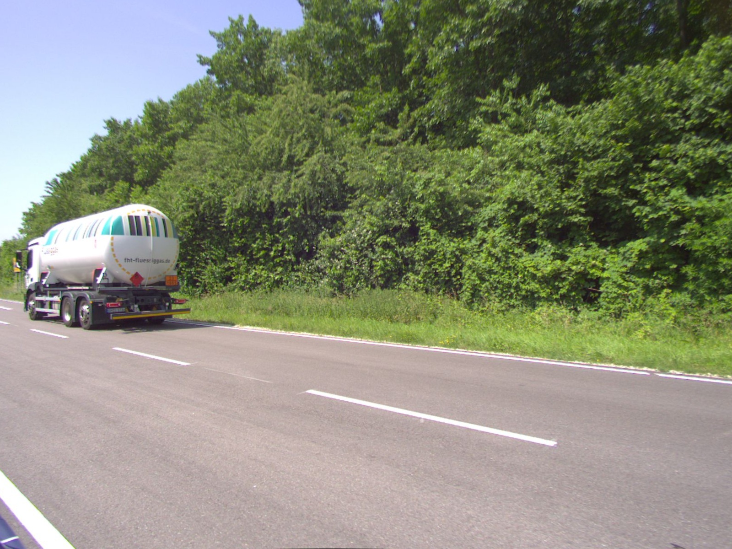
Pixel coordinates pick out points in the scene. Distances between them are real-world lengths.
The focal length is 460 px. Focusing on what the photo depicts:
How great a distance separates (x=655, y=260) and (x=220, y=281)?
18.2 m

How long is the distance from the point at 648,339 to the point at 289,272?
14.0 m

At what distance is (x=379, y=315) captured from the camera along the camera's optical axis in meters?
14.0

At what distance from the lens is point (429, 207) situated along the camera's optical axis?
15.2m

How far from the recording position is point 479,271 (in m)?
14.1

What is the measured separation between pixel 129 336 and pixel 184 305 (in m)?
1.56

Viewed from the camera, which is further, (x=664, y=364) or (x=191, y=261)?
(x=191, y=261)

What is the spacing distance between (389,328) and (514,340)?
11.7 feet

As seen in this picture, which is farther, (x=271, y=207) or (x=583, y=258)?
(x=271, y=207)

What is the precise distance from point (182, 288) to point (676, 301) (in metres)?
12.1

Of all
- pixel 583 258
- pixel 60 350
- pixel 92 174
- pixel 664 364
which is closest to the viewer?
pixel 664 364

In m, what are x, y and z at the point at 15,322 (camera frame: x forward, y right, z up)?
(16.40, -13.27, -1.78)

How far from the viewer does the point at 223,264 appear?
896 inches

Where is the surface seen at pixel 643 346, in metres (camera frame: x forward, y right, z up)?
(8.91, 5.15, -1.31)

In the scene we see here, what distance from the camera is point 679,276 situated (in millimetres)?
11223

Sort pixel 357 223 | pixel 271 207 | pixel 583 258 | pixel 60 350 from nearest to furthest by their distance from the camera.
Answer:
pixel 60 350
pixel 583 258
pixel 357 223
pixel 271 207

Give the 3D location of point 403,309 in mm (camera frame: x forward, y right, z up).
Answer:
(13058, 1035, -979)

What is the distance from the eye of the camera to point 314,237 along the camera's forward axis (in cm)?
1969

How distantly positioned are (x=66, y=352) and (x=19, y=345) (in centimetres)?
218

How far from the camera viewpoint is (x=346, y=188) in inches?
778

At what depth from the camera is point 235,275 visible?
2364cm

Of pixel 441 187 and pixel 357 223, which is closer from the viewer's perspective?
pixel 441 187

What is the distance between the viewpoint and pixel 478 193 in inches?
610
